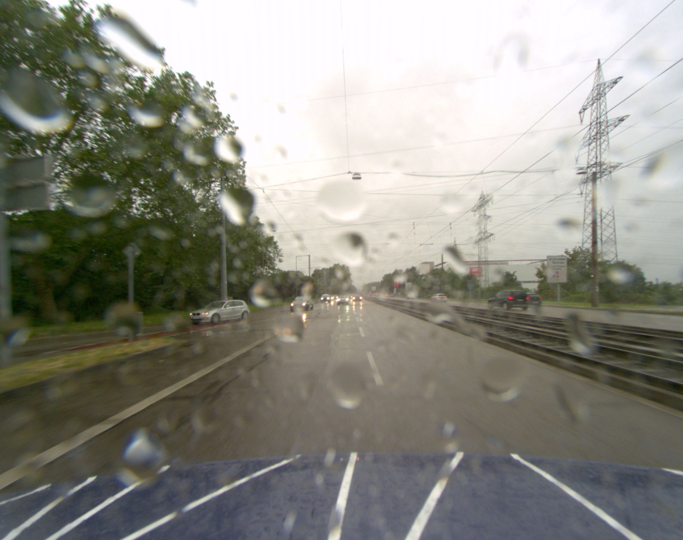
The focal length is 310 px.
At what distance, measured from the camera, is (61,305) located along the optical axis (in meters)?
22.1

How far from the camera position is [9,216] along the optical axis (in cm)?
711

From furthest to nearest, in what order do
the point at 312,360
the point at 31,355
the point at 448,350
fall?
the point at 31,355, the point at 448,350, the point at 312,360

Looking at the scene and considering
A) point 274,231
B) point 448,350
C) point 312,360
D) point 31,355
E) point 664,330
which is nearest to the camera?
point 312,360

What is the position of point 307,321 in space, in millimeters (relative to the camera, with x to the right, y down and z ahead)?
(-2017, 3177, 19127)

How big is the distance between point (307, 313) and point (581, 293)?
40385mm

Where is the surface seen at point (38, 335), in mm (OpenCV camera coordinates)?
(-14443, 3164, 15462)

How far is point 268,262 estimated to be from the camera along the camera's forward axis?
1698 inches

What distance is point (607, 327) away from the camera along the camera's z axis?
12.1 m

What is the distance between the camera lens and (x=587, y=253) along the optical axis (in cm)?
4796

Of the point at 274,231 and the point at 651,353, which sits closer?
the point at 651,353

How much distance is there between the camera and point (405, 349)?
8.70 metres

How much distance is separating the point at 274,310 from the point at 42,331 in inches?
759

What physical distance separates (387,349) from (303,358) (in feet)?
8.23

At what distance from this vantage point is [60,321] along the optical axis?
19555 millimetres

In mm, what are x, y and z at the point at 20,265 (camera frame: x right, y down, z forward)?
(-18582, -151, 19176)

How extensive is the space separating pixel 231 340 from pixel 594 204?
103 ft

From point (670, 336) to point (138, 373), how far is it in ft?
51.0

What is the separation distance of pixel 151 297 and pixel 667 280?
58.3m

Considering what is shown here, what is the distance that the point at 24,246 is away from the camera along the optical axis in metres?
20.5

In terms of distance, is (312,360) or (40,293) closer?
(312,360)

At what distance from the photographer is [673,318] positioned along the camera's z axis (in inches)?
674

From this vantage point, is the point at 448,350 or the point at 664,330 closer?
the point at 448,350
